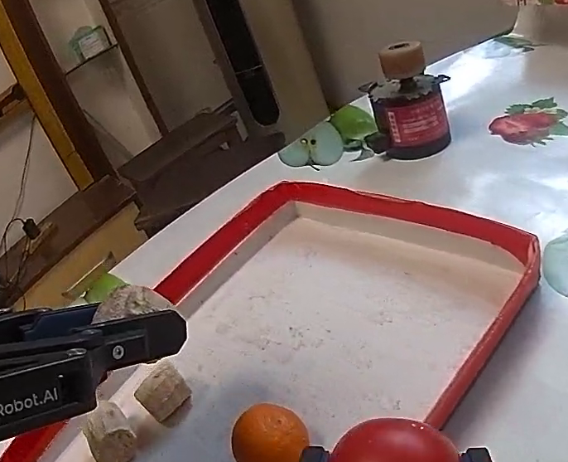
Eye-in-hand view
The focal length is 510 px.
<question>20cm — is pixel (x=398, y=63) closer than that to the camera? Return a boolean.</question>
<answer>False</answer>
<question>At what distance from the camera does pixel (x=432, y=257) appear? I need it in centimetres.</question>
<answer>About 29.5cm from the camera.</answer>
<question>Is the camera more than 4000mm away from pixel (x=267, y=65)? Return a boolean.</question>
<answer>False</answer>
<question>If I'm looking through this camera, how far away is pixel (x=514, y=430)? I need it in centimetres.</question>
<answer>18.9cm, roughly.</answer>
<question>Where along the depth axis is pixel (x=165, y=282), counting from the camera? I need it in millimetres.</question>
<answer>333mm from the camera.</answer>
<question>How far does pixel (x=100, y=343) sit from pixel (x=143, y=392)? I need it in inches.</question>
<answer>It's about 3.9in.</answer>
